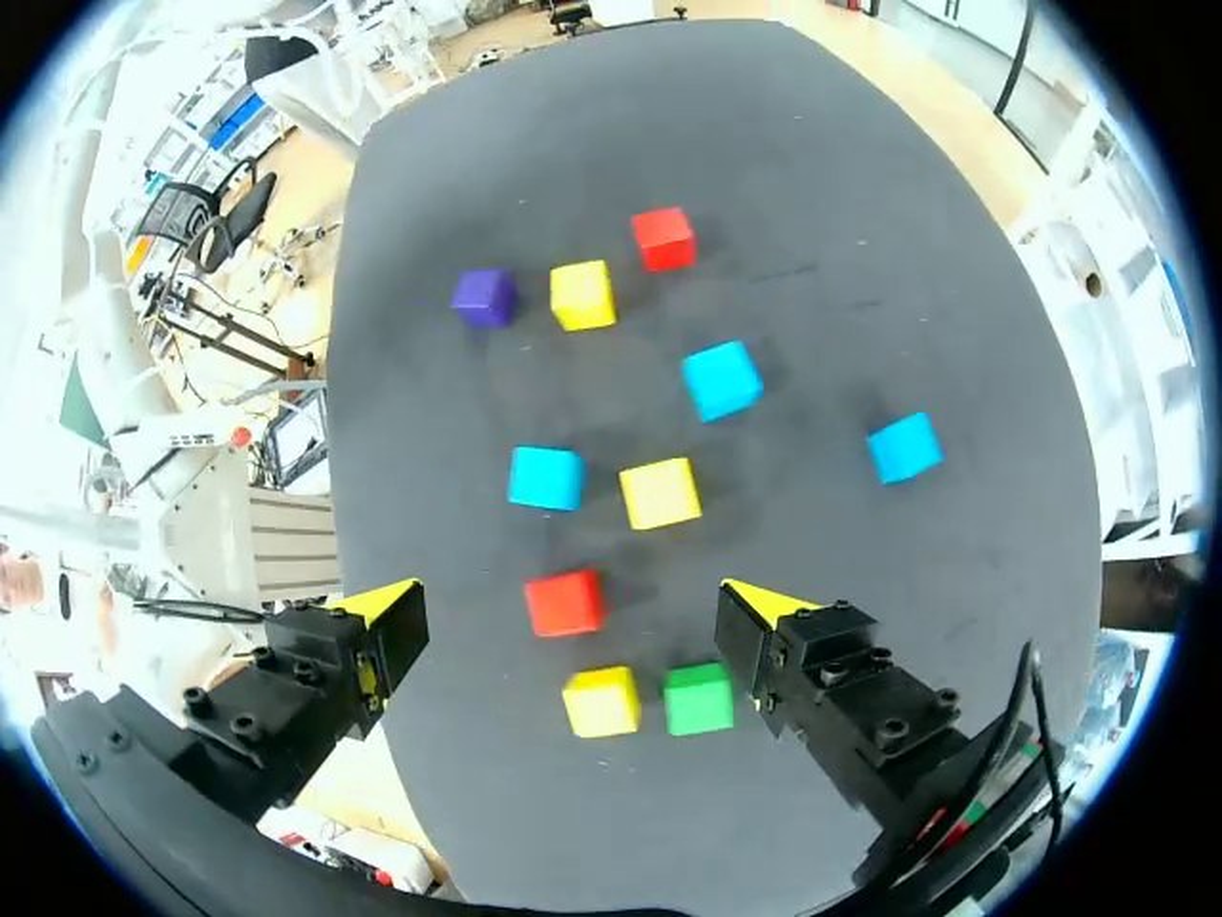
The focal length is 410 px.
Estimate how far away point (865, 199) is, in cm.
22.5
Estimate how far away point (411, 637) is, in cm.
8.7
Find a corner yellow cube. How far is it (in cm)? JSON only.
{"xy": [583, 304], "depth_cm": 22.2}
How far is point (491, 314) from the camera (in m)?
0.24
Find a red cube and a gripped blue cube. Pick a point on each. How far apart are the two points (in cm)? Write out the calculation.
Red cube: pixel (663, 234), depth ≈ 22.1 cm
Gripped blue cube: pixel (545, 476), depth ≈ 20.4 cm
Difference across the image ≈ 16.1 cm
Depth difference = 22.1 - 20.4 = 1.7 cm
Total distance = √(difference across the image² + depth difference²) = √(16.1² + 1.7²) = 16.2 cm
